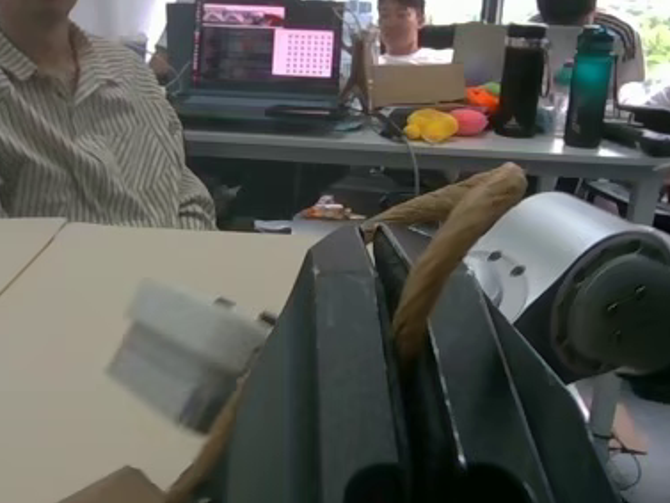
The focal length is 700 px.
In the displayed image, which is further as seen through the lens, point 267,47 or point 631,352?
point 267,47

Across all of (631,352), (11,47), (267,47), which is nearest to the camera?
(631,352)

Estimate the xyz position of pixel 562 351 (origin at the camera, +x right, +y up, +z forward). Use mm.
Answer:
(89, -39, 287)

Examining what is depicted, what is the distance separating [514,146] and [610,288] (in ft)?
3.18

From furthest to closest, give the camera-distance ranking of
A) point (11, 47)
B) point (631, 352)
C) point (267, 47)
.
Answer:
point (267, 47), point (11, 47), point (631, 352)

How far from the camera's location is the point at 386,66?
1.33m

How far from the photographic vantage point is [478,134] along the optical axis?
128.4 cm

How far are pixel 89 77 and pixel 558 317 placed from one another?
857 mm

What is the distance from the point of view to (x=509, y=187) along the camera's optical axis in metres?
0.08

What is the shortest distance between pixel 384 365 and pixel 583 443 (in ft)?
0.06

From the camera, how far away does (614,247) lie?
0.920ft

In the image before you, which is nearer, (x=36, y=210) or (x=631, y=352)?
(x=631, y=352)

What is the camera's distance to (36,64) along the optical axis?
0.92m

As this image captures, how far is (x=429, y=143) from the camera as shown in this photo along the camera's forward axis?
122.1 centimetres

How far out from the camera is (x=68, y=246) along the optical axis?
2.441 feet

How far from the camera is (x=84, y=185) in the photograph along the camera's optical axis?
978 mm

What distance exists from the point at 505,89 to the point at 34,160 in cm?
80.8

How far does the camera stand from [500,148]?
120.0 cm

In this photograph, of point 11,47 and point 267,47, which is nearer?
point 11,47

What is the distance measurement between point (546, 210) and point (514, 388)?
0.835 feet

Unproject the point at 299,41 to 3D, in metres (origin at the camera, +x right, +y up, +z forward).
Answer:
(-0.069, 0.407, 1.330)

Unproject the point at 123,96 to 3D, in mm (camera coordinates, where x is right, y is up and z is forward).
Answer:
(-312, 228, 1005)

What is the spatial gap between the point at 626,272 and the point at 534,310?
0.126 feet
